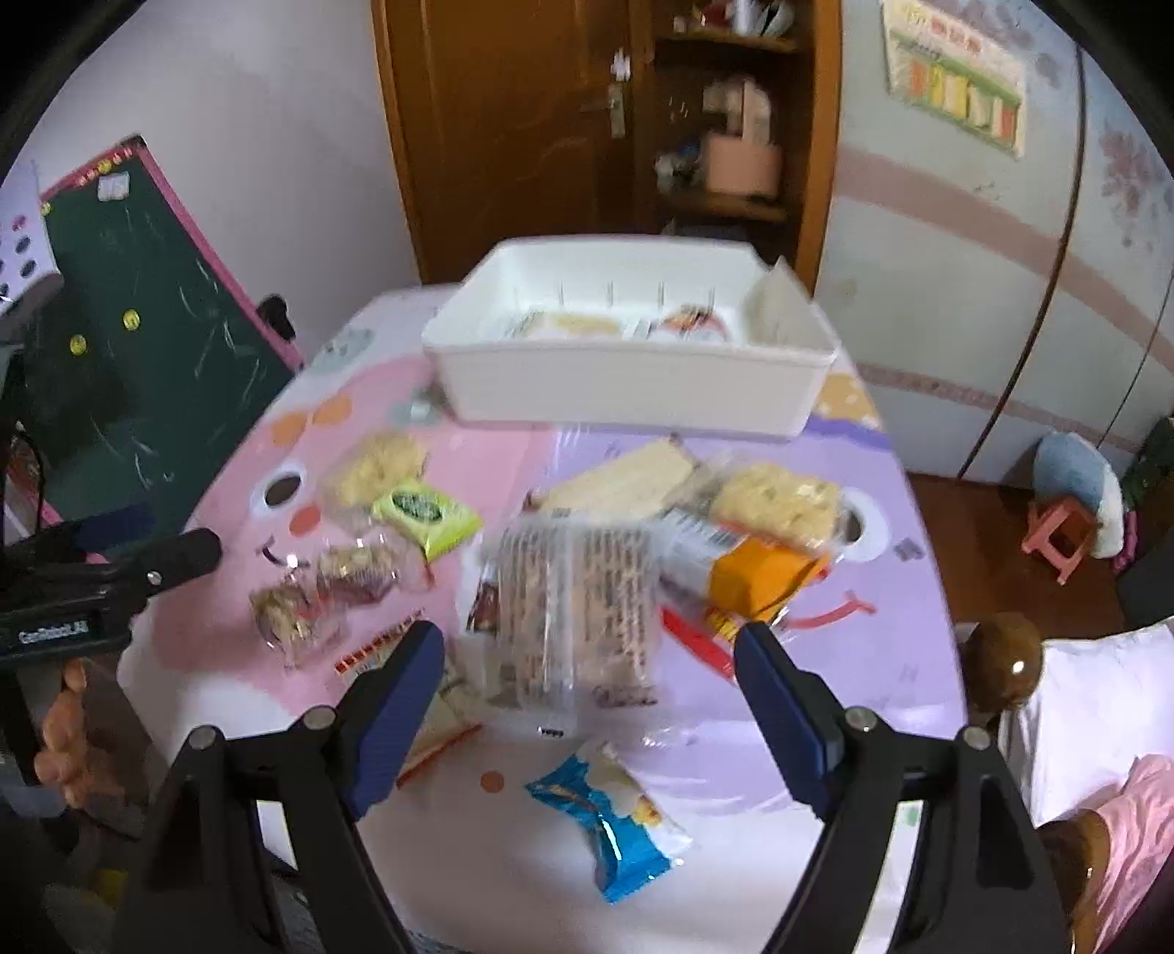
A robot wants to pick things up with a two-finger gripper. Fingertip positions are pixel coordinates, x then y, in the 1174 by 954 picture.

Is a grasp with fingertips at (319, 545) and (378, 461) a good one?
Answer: No

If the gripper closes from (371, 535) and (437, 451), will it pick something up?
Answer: Yes

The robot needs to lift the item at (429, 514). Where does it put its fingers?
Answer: [[370, 536], [440, 453]]

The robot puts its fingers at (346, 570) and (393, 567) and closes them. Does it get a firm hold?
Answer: No

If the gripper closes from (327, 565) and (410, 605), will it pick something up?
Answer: Yes

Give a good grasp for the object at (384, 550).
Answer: [[364, 544], [366, 633]]

